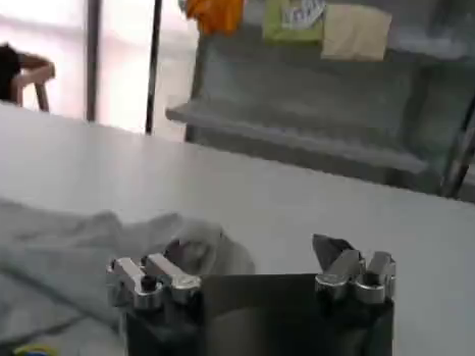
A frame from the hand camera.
> Can I get the width of the cloth at (357, 23)? Tell me briefly.
Best guess: 190 mm.
> I want to know how far the cloth at (357, 23) is from the camera. Tell me briefly.
Around 1023 mm.
